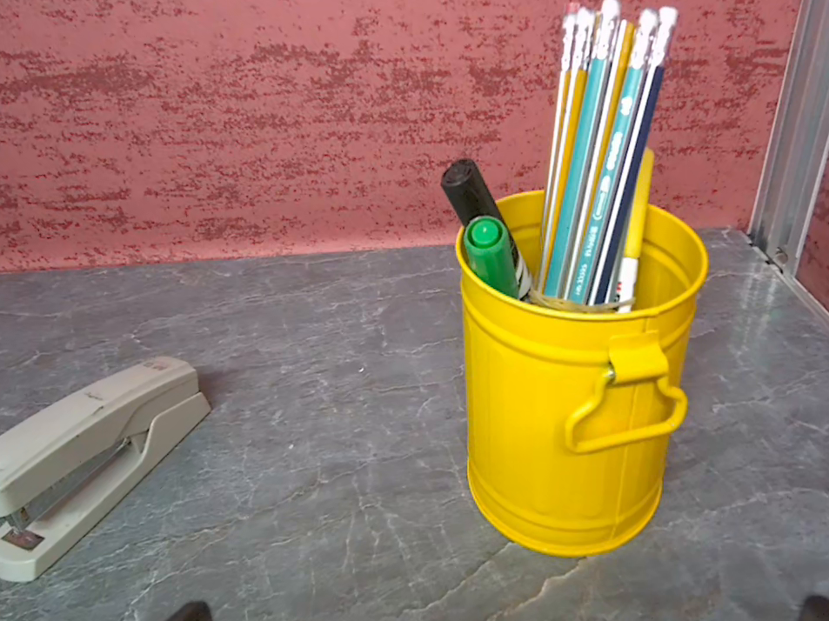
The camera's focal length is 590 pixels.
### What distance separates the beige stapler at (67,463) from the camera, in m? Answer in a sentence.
Along the camera's viewing axis, the beige stapler at (67,463) is 0.244 metres out.

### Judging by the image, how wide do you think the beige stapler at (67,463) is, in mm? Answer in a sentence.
A grasp on the beige stapler at (67,463) requires a jaw opening of about 50 millimetres.

